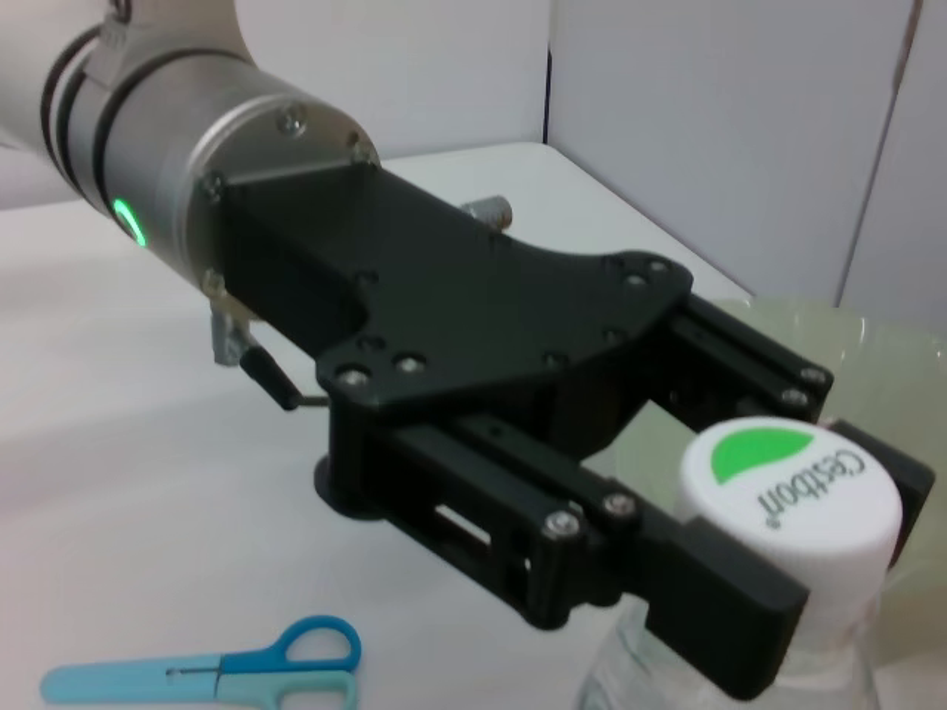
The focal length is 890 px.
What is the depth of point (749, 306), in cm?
50.4
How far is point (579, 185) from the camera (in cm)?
77.8
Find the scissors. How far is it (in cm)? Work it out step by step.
Pixel: (224, 679)
Opposite edges: (93, 662), (358, 662)
Apparent span = 358 - 93 = 265 px
True span ≈ 10.6 cm
Distance from the camera = focal length * true span / apparent span = 890 * 10.6 / 265 = 35.6 cm
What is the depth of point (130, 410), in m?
0.500
